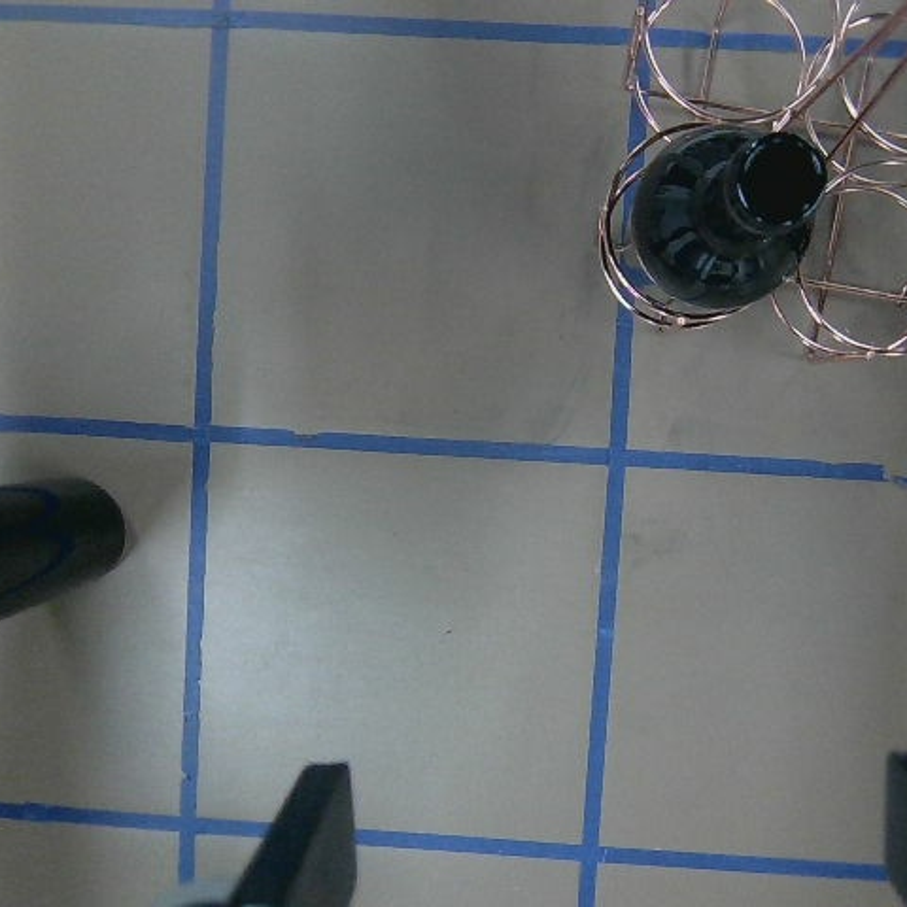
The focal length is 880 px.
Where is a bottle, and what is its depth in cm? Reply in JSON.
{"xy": [726, 199], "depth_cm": 26.3}
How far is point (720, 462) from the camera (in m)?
0.510
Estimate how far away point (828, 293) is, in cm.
50.4
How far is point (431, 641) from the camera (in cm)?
52.2
